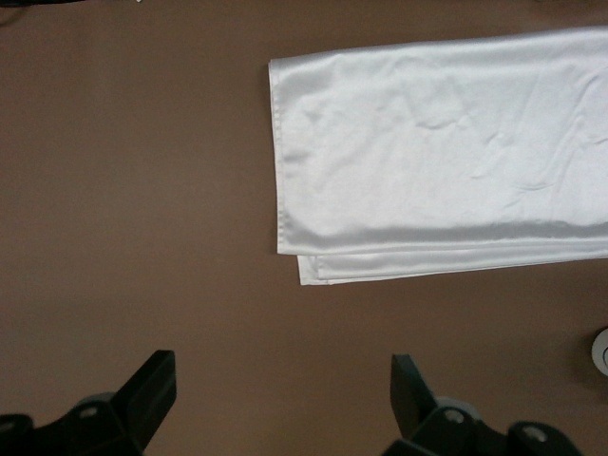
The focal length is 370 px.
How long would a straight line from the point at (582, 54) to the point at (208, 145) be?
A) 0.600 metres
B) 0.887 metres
A

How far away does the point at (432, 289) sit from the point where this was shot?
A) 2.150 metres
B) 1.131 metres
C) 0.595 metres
C

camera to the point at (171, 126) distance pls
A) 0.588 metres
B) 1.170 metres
A

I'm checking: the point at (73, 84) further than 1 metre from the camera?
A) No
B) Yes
A

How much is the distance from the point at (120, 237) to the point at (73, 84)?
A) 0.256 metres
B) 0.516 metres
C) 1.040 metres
A

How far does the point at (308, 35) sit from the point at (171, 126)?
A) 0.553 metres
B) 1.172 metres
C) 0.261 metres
C

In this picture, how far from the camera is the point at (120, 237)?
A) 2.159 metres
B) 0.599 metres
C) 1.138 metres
B

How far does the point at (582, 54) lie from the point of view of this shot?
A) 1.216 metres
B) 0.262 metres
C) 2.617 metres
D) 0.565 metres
D

